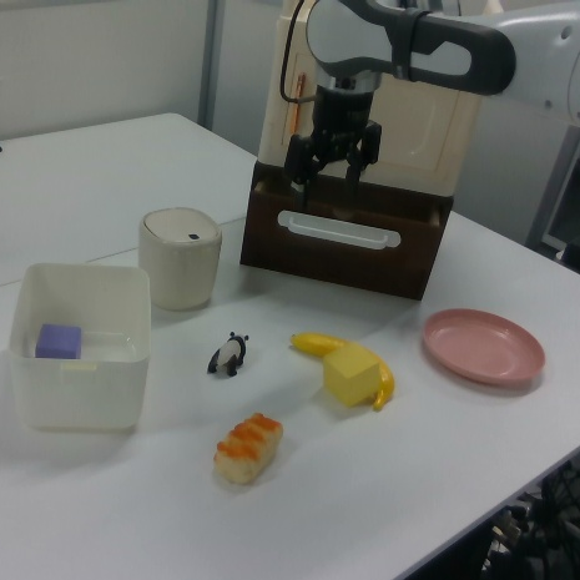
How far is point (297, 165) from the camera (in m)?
1.017
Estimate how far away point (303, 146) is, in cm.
100.4
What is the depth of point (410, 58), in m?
0.751
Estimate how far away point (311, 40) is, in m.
0.839
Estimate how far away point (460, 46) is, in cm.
70.7
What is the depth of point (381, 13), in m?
0.772
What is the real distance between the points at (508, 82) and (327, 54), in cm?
20.4
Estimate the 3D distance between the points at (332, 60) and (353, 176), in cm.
29.5
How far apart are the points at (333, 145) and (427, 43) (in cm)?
29.8
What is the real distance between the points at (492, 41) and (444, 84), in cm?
6.0
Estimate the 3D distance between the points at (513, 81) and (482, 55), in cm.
3.7
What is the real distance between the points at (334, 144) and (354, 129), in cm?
3.6
